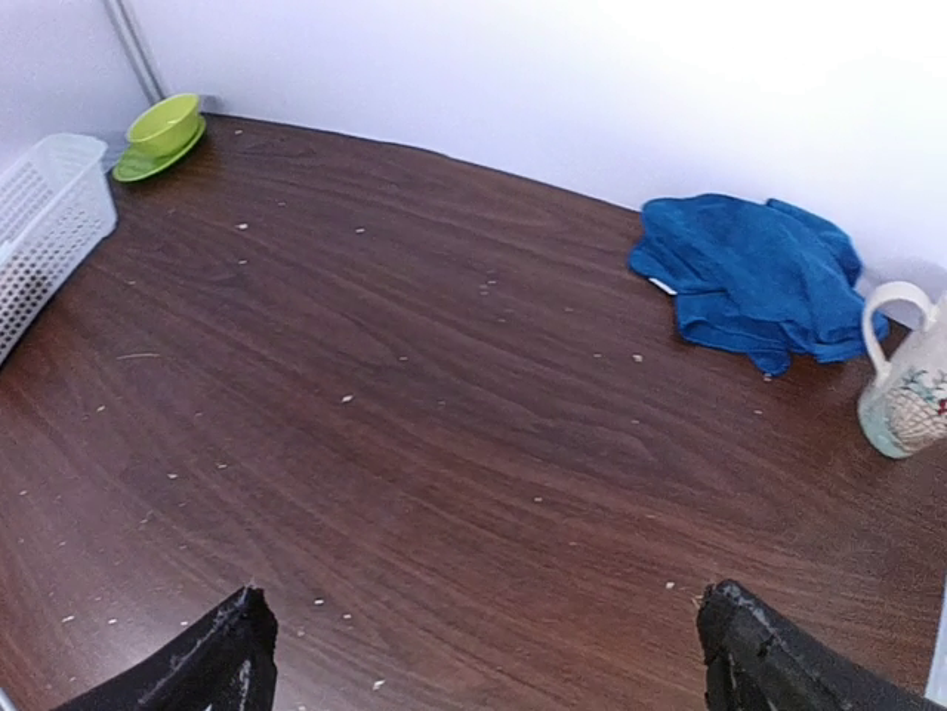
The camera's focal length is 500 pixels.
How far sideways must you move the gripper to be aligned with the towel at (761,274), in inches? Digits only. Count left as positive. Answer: -8.6
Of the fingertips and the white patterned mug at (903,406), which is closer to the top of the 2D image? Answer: the white patterned mug at (903,406)
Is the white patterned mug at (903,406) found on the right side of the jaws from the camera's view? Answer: yes
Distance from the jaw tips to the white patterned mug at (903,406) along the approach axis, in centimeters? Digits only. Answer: 17.8
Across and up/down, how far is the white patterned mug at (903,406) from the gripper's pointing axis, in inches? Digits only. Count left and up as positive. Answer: -12.2, -2.4
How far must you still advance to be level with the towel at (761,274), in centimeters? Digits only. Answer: 28.6
